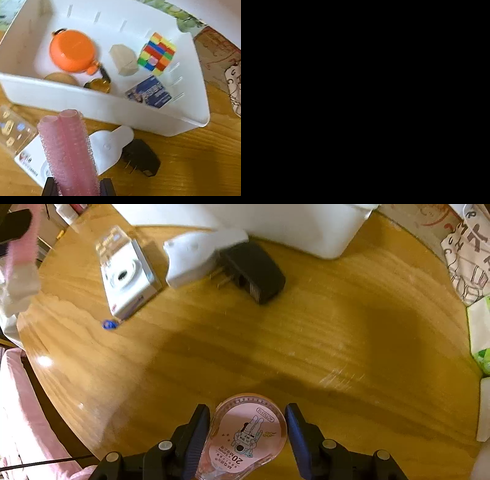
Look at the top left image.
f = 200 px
Point (235,189) lies at roughly 370 mm from the camera.
Relative to the camera, the bin located at (27,48) sits at a depth of 312 mm.
The z-distance from the camera to point (183,136) is 360 mm.
